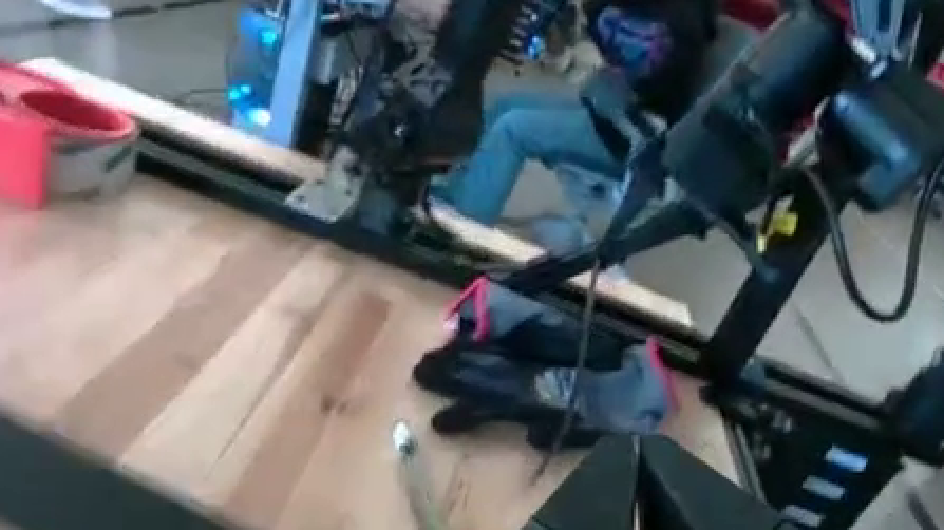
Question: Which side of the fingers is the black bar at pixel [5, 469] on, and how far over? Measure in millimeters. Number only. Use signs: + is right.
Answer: -279

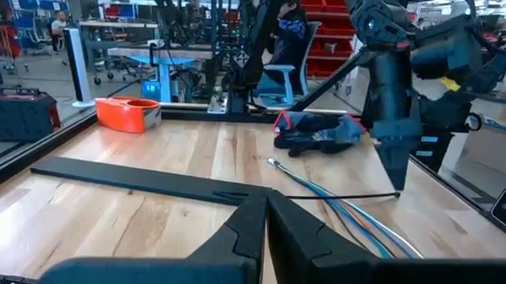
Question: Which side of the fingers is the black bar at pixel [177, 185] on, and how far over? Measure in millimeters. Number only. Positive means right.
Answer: -111

